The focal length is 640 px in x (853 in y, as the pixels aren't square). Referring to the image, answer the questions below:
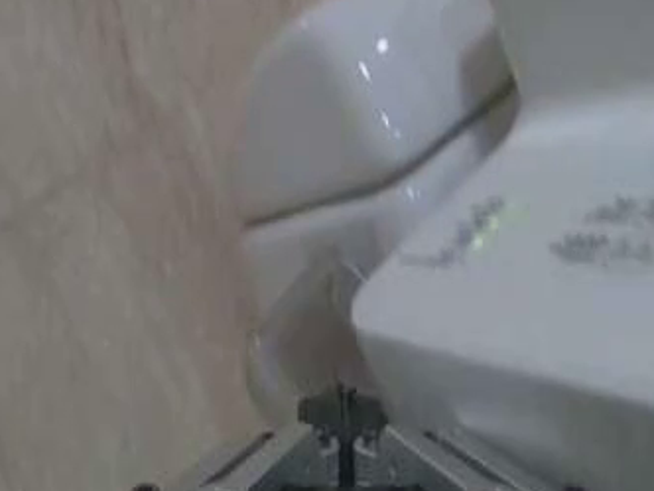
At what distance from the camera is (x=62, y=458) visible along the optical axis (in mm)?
551

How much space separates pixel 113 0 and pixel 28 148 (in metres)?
0.114

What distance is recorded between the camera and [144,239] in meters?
0.587

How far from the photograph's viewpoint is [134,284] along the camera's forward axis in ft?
1.915

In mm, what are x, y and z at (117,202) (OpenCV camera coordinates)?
(-189, -29, 565)

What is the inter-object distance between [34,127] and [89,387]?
176 millimetres

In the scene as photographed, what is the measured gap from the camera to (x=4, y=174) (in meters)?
0.507

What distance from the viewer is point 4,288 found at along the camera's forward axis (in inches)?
20.23

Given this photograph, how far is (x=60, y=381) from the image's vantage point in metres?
0.548

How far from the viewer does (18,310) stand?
1.708 feet

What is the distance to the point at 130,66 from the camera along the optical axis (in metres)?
0.540

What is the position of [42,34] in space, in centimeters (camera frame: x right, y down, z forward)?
(-23.1, -12.7, 50.7)

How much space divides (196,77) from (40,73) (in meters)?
0.127

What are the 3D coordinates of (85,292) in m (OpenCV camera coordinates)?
(-0.213, 0.031, 0.556)

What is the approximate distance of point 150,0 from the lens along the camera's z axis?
0.533 metres
